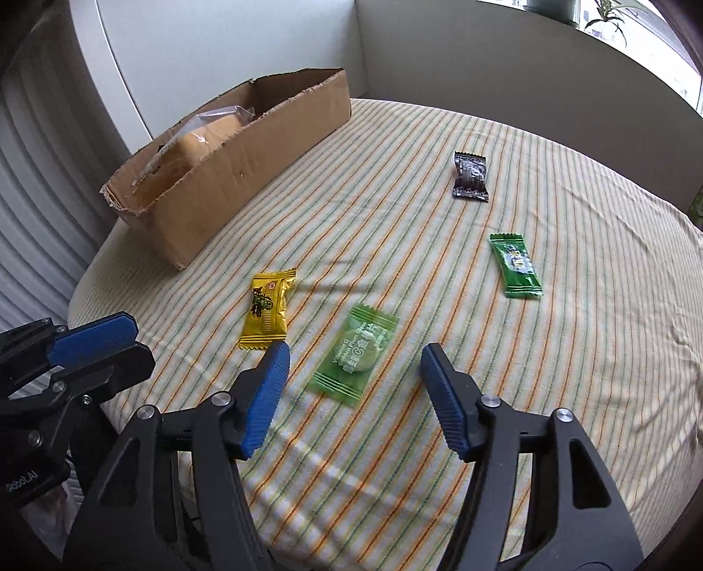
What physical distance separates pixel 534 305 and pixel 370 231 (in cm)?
11.2

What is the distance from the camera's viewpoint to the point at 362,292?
146 mm

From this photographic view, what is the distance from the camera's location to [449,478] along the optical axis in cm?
8.8

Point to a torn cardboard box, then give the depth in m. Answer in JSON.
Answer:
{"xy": [246, 176], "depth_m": 0.189}

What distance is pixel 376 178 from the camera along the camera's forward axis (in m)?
0.20

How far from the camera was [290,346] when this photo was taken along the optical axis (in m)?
0.13

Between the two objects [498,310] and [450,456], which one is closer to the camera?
[450,456]

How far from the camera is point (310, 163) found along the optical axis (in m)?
0.23

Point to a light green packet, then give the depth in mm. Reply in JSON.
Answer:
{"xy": [353, 353], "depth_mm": 127}

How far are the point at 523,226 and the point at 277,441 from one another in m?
0.20

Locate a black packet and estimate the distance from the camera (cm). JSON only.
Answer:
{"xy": [471, 176], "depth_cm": 18.2}

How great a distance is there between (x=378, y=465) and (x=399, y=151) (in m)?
0.23

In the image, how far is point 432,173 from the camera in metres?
0.20

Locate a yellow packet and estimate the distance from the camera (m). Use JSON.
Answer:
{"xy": [266, 309], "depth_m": 0.140}

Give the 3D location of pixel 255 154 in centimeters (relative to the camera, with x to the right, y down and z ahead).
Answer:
(-7.5, -9.5, 18.5)

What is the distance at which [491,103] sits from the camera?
52.0cm

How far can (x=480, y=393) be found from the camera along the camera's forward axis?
0.08m

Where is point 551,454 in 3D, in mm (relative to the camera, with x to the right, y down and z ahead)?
(55, 49, 48)

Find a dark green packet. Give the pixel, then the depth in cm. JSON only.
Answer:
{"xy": [516, 265], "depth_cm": 13.8}

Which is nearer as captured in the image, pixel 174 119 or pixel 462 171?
pixel 462 171

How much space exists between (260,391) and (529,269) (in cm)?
15.2

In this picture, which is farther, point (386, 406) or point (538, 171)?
point (538, 171)
